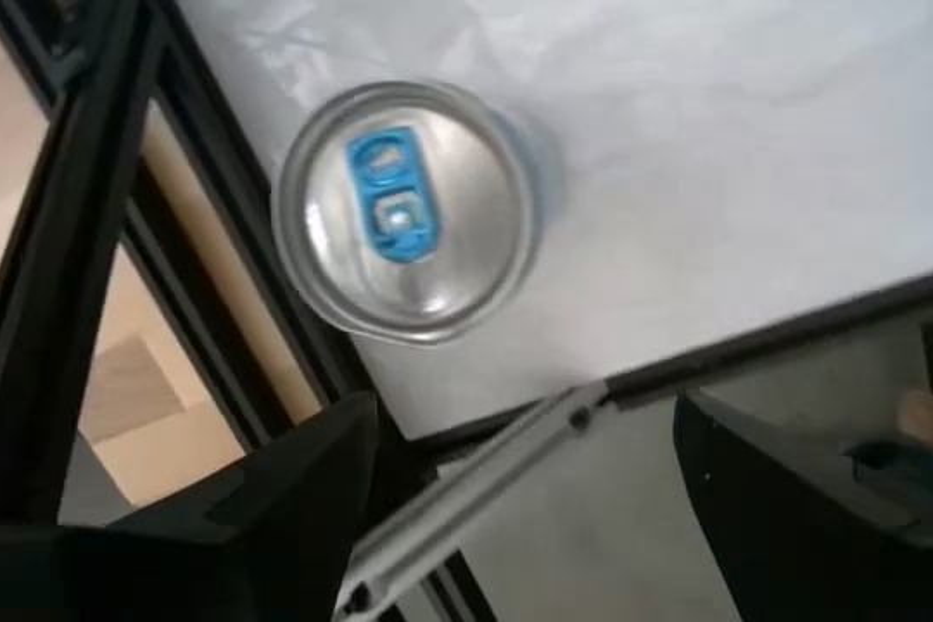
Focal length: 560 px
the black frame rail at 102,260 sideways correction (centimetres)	left by 12.9
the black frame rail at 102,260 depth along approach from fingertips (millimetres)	78
